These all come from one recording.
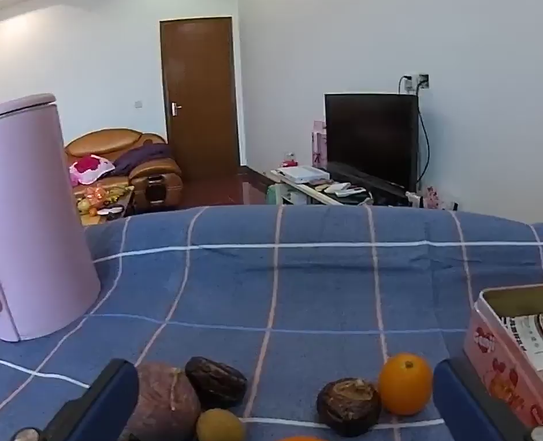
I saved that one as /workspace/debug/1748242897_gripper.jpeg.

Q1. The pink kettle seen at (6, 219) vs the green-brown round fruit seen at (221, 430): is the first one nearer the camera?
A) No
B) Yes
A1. A) No

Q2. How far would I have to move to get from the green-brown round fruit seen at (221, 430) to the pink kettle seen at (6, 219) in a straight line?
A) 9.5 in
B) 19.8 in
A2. A) 9.5 in

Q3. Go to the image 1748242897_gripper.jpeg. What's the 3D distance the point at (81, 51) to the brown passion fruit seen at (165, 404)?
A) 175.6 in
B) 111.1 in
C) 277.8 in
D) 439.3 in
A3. A) 175.6 in

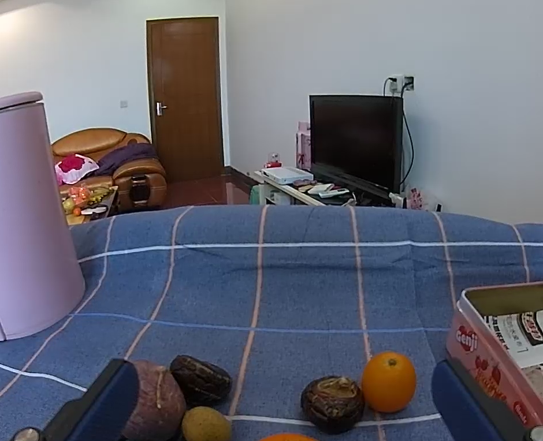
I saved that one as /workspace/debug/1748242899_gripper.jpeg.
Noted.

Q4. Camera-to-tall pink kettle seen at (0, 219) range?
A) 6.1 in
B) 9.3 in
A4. B) 9.3 in

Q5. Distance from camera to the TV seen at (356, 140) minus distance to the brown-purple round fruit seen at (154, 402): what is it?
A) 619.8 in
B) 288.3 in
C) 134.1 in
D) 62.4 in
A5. D) 62.4 in

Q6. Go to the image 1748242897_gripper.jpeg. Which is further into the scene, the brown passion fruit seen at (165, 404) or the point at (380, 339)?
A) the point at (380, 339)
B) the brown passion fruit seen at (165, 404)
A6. A) the point at (380, 339)

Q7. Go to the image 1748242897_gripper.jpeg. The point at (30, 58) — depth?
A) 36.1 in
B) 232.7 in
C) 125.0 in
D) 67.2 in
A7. C) 125.0 in

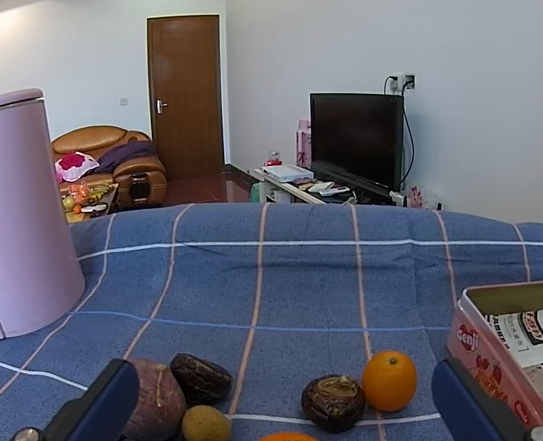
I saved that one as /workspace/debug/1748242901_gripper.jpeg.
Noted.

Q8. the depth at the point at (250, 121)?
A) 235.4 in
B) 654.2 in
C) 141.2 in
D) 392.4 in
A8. C) 141.2 in

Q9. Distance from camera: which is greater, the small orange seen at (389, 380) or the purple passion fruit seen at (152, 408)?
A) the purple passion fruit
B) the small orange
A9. B) the small orange

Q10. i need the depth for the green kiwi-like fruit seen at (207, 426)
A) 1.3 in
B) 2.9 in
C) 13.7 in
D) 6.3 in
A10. D) 6.3 in

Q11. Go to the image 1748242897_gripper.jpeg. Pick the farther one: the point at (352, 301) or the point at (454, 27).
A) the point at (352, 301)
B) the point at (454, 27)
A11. B) the point at (454, 27)

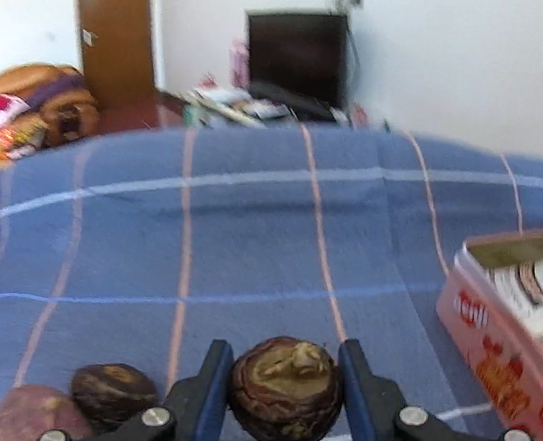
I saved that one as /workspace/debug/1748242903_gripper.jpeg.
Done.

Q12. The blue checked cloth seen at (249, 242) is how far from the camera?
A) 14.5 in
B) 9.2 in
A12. B) 9.2 in

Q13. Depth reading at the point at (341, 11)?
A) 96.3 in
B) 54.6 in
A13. B) 54.6 in

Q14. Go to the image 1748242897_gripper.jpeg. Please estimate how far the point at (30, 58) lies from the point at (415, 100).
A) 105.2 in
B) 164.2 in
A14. B) 164.2 in

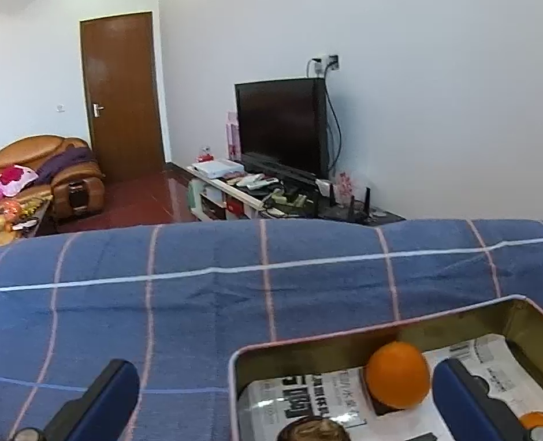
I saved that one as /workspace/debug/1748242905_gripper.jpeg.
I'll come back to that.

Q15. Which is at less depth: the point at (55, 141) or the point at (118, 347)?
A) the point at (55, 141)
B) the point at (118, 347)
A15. B) the point at (118, 347)

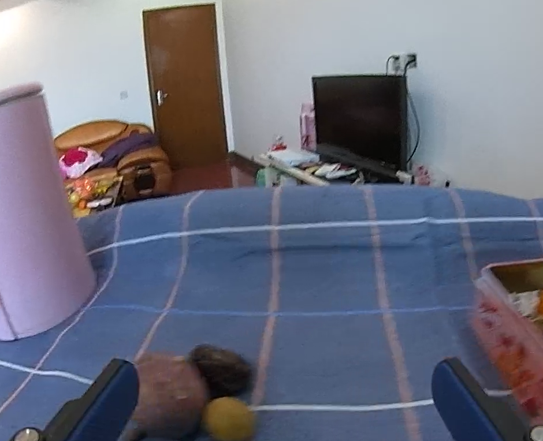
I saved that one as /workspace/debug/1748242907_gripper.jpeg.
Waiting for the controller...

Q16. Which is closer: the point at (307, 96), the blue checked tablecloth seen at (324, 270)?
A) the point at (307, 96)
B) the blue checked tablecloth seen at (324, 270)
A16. B) the blue checked tablecloth seen at (324, 270)

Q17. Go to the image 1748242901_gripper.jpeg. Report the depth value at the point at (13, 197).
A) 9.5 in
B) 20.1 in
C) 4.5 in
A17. A) 9.5 in

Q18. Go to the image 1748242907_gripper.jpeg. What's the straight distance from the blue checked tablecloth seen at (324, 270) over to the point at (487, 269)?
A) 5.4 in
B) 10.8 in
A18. A) 5.4 in

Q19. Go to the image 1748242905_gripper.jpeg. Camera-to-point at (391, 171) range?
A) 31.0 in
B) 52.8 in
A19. B) 52.8 in

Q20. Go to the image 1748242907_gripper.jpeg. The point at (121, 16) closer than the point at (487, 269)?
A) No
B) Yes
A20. A) No

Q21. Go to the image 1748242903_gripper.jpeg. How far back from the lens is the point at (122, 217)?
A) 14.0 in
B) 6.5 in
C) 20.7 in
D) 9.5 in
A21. D) 9.5 in

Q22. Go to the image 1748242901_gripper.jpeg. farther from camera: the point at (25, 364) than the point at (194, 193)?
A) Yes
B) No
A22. B) No

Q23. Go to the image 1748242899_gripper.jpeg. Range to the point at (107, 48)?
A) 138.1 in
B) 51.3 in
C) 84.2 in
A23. A) 138.1 in

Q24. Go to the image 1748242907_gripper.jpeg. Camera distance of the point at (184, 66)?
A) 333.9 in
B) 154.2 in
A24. B) 154.2 in

